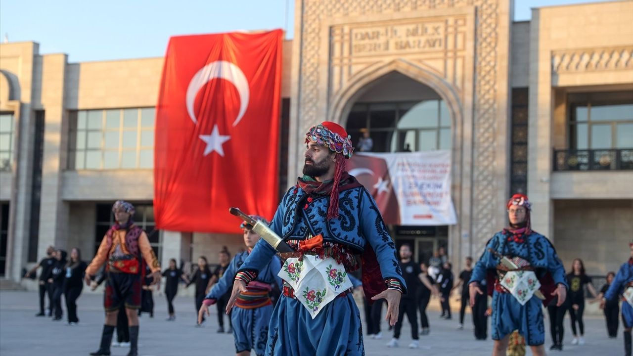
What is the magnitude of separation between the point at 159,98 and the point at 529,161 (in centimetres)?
1293

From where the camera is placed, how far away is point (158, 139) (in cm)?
2878

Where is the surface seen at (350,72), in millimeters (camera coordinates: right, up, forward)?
(1118, 3467, 26734)

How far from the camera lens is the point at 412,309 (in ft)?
45.8

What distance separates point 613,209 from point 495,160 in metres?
4.74

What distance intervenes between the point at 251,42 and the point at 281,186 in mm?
5073

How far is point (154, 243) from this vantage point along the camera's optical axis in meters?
32.0

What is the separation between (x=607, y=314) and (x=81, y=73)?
22.4 meters

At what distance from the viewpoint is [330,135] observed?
5176 millimetres

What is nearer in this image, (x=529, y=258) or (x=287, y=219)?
(x=287, y=219)

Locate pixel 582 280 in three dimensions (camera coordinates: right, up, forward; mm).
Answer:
(5162, -1993, 15734)

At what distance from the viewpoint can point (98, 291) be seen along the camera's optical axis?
3047cm

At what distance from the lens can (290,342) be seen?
503 centimetres

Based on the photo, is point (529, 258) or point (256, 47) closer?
point (529, 258)

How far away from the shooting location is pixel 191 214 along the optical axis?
1106 inches

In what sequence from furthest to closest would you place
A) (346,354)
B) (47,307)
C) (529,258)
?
(47,307) → (529,258) → (346,354)

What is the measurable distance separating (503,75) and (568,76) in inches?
74.5

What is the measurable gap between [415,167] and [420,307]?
32.5 ft

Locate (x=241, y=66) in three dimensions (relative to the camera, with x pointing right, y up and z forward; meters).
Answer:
(-2.57, 3.82, 27.77)

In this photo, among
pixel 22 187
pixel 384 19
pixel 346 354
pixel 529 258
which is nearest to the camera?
pixel 346 354

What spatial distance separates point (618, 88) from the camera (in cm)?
2497

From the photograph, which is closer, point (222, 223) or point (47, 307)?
point (47, 307)

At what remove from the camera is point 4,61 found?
3216 centimetres
